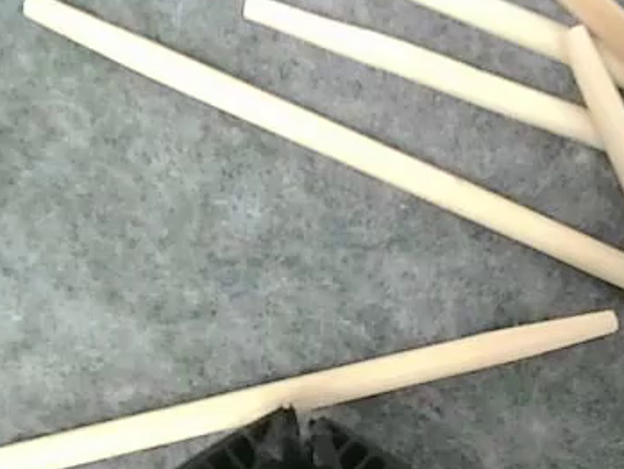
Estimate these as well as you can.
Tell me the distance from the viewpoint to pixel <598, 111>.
about 0.144 m
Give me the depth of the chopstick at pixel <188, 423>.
about 0.134 m
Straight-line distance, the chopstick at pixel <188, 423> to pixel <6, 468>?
about 0.030 m
